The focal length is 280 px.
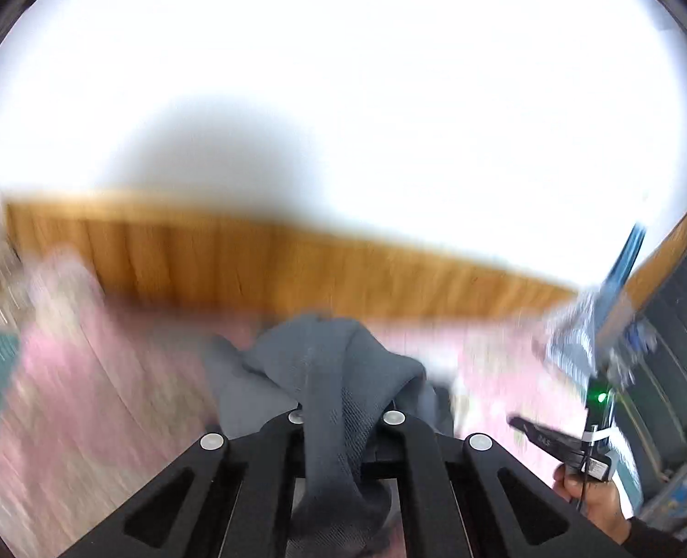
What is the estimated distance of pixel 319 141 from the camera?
14.77 inches

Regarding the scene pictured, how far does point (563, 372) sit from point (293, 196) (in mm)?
913

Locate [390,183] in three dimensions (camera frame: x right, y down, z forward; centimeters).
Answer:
(7.6, -15.4, 43.4)

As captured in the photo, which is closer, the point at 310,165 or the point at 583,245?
the point at 310,165

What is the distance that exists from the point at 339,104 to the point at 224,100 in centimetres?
16.2

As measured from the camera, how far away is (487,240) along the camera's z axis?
0.539m

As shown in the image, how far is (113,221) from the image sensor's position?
359 millimetres

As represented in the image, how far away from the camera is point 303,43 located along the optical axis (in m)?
0.275

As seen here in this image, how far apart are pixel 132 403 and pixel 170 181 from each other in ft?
1.126

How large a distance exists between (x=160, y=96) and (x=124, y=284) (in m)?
0.358

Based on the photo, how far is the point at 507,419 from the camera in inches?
18.84

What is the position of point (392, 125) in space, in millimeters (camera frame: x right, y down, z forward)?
(73, -227, 371)

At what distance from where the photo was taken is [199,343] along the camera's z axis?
424 millimetres

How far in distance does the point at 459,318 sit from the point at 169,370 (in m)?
0.638

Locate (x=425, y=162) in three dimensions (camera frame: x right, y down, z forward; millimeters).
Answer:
(132, -189, 418)

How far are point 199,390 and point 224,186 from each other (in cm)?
31.2

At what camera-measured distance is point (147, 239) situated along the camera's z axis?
1.301ft

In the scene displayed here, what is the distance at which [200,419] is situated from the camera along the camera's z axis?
1.076 ft

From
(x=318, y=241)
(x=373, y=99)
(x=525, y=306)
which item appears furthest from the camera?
(x=525, y=306)

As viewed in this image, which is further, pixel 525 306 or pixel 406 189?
pixel 525 306

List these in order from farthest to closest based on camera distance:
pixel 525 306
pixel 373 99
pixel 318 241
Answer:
pixel 525 306 → pixel 318 241 → pixel 373 99

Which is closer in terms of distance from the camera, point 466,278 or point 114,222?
point 114,222

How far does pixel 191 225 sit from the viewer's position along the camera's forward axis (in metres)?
0.404
